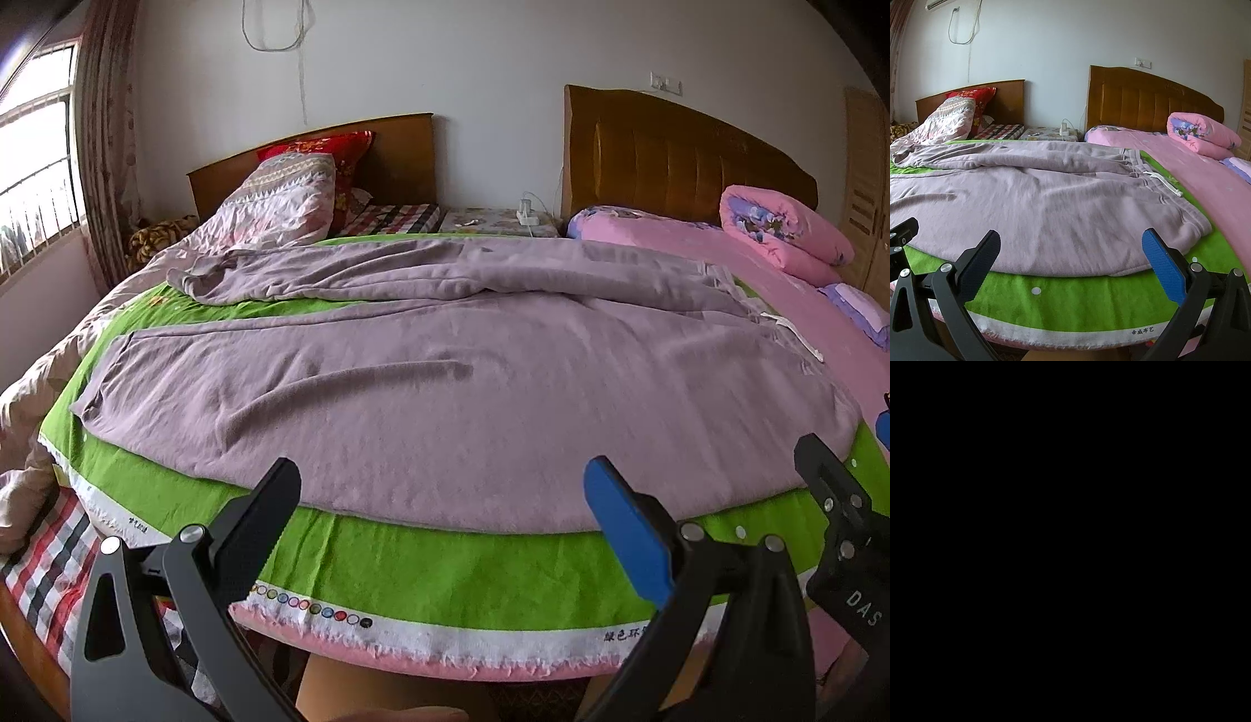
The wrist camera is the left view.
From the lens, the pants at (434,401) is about 0.235 meters away.
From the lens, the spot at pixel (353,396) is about 0.241 meters away.
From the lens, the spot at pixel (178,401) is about 0.241 meters away.
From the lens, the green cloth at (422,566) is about 0.146 meters away.
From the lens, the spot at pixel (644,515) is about 0.071 meters away.
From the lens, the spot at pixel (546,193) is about 1.458 meters away.
